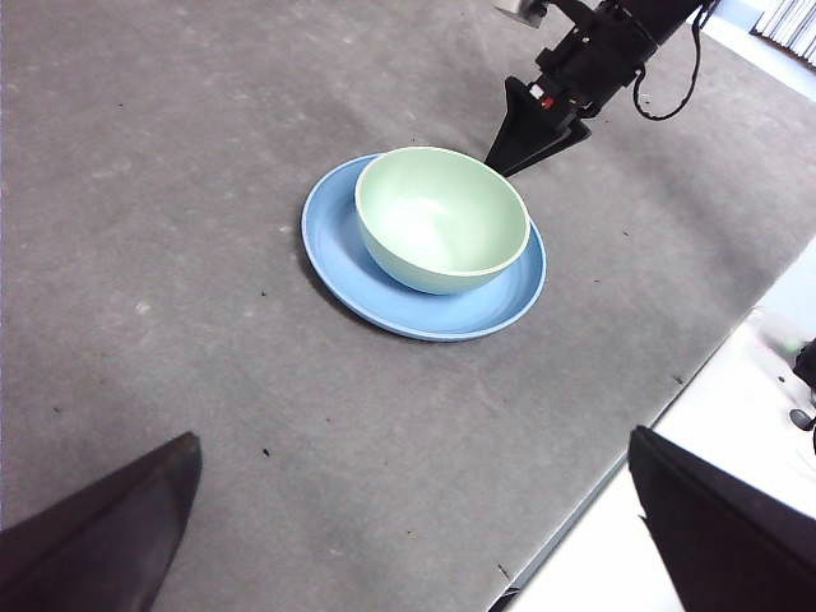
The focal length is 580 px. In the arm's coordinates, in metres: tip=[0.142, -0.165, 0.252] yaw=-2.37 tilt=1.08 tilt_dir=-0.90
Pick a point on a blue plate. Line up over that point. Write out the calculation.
Blue plate: at (403, 311)
Going straight down, the gripper lands: below the image
Error right in the image ≈ 0.029 m
Error up in the image ≈ 0.225 m
Image right, in the arm's axes = (cos(yaw), sin(yaw)) = (cos(-2.37), sin(-2.37)) = (-0.717, -0.697)
Image up, in the arm's axes = (-sin(yaw), cos(yaw)) = (0.697, -0.717)
Move = error right × image right + error up × image up = 0.029 × (-0.717, -0.697) + 0.225 × (0.697, -0.717) = (0.136, -0.182) m
Target = tip + move = (0.142, -0.165) + (0.136, -0.182) = (0.278, -0.347) m
Distance to move = √(0.136² + (-0.182)²) = 0.227 m
Lined up already (within 0.02 m)? 0.227 ≥ 0.02, so no
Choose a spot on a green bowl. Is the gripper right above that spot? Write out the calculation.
Green bowl: at (443, 219)
Going straight down, the gripper lands: below the image
Error right in the image ≈ 0.063 m
Error up in the image ≈ 0.333 m
Image right, in the arm's axes = (cos(yaw), sin(yaw)) = (cos(-2.37), sin(-2.37)) = (-0.717, -0.697)
Image up, in the arm's axes = (-sin(yaw), cos(yaw)) = (0.697, -0.717)
Move = error right × image right + error up × image up = 0.063 × (-0.717, -0.697) + 0.333 × (0.697, -0.717) = (0.187, -0.283) m
Target = tip + move = (0.142, -0.165) + (0.187, -0.283) = (0.329, -0.448) m
Distance to move = √(0.187² + (-0.283)²) = 0.339 m
Lined up (within 0.02 m)? 0.339 ≥ 0.02, so no
